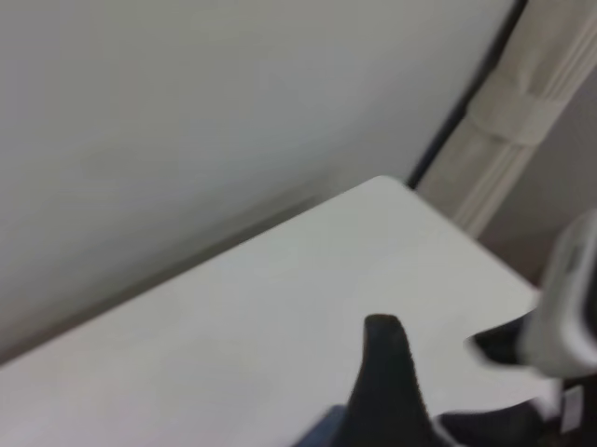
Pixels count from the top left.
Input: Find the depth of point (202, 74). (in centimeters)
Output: That's 54 centimetres.
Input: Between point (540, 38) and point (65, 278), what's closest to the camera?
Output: Point (65, 278) is closer.
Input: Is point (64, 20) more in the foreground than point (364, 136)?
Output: yes
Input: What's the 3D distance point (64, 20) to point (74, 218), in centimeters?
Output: They're about 21 centimetres apart.
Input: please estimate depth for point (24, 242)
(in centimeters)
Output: 52 centimetres from the camera.
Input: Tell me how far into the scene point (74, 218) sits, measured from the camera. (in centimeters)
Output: It's about 55 centimetres away.
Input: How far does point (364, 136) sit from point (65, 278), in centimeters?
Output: Looks like 54 centimetres.
